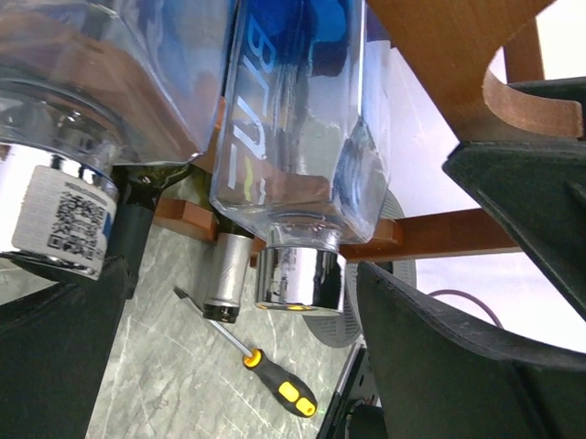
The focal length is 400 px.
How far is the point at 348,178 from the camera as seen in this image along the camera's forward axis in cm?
14.4

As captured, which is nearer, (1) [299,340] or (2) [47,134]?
(2) [47,134]

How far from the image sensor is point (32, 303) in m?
0.090

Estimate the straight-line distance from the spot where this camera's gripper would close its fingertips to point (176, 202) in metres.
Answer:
0.148

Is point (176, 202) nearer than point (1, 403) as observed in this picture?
No

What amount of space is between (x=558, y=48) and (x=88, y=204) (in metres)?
0.494

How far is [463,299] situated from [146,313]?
55.0 centimetres

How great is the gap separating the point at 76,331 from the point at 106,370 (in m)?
0.180

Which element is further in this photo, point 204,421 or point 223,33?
point 204,421

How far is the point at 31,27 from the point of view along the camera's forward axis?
6.7 cm

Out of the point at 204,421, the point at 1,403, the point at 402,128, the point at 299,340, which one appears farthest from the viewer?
the point at 402,128

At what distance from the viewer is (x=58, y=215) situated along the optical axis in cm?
6.9

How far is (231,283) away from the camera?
1.000 ft

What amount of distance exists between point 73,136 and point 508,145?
5.05 inches

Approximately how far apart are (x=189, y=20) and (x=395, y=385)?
0.360 feet

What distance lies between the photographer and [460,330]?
8.6cm

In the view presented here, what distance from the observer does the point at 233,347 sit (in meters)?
0.351

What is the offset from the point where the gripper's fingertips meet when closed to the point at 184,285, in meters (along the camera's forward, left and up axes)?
(0.168, 0.069, -0.036)

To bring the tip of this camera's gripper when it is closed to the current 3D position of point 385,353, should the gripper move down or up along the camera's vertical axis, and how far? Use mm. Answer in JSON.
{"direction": "down", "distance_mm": 21}

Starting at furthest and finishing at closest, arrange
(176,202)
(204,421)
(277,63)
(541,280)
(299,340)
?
(541,280)
(299,340)
(204,421)
(176,202)
(277,63)

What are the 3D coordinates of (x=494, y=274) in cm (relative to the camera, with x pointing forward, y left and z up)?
(61.9, -30.1, -8.3)

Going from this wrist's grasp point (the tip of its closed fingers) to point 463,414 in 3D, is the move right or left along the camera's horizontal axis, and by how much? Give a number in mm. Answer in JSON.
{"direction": "right", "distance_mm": 51}

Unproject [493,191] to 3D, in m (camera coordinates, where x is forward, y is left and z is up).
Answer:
(0.141, -0.068, 0.009)

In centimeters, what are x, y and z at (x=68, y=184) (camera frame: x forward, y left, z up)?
(7.1, 4.3, 0.7)

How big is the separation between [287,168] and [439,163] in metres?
0.451

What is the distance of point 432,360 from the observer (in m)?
0.088

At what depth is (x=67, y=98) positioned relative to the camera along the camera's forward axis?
0.253 ft
